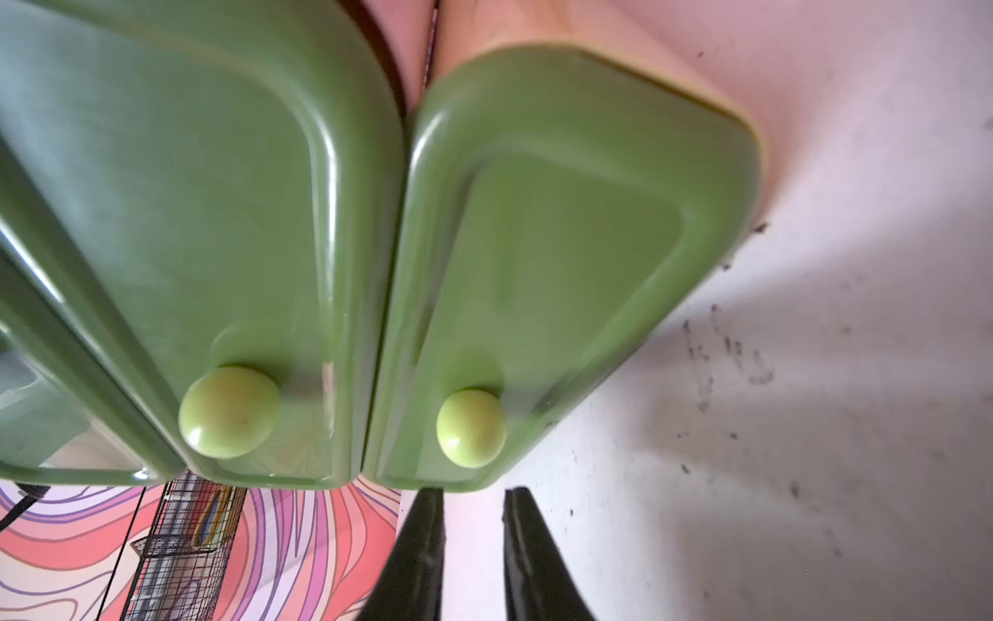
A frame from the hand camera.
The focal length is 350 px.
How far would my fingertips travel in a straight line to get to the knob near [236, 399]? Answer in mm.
My estimate: 67mm.
